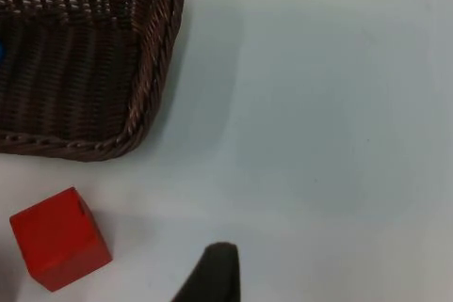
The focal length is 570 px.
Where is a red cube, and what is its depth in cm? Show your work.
Position in the image: (61, 237)
Endpoints: (40, 202), (77, 278)
Apparent size = sqrt((77 - 40)**2 + (278 - 202)**2) = 85 px
Actual size ~ 6.4 cm
Distance from the camera = focal length * actual size / apparent size = 570 * 6.4 / 85 = 42.9 cm
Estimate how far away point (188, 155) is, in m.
0.492
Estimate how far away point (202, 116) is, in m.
0.512
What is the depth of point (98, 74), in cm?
51.4
